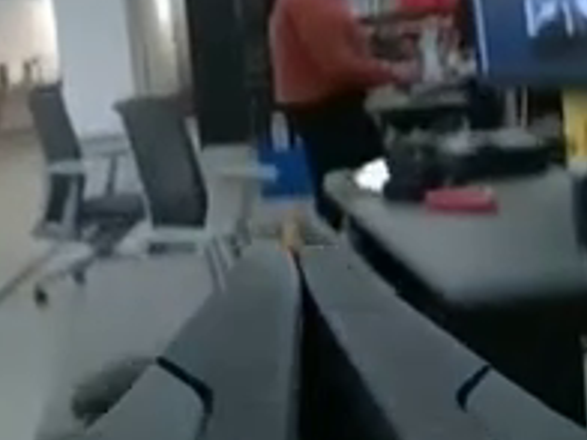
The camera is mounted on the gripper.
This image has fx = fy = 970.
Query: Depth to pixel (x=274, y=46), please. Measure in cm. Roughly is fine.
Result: 330 centimetres
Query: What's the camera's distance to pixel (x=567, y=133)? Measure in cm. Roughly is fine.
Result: 117 centimetres
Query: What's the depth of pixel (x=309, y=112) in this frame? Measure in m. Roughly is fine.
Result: 3.33 metres
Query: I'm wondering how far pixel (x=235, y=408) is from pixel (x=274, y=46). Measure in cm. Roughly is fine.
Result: 329 centimetres
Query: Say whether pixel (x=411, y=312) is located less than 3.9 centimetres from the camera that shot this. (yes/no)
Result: no
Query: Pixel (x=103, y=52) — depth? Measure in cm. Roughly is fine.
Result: 475 centimetres
